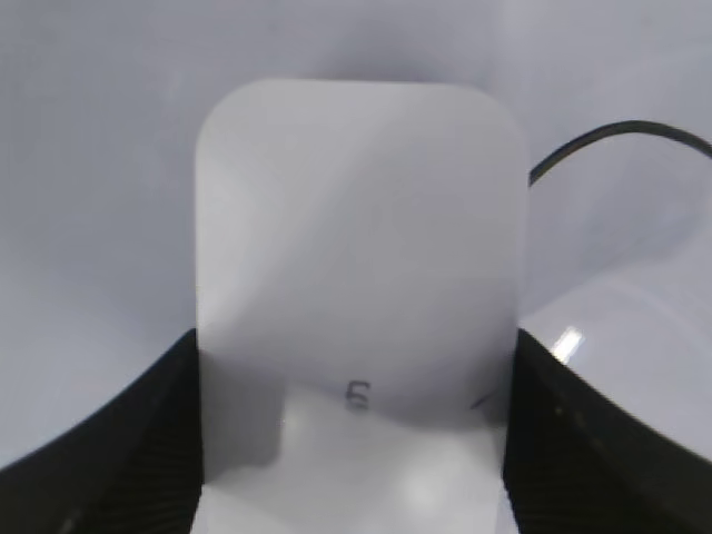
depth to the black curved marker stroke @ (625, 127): 14.2 cm.
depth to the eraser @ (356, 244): 10.3 cm.
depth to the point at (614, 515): 6.7 cm.
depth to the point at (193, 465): 9.8 cm.
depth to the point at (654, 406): 16.8 cm.
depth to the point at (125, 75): 12.6 cm.
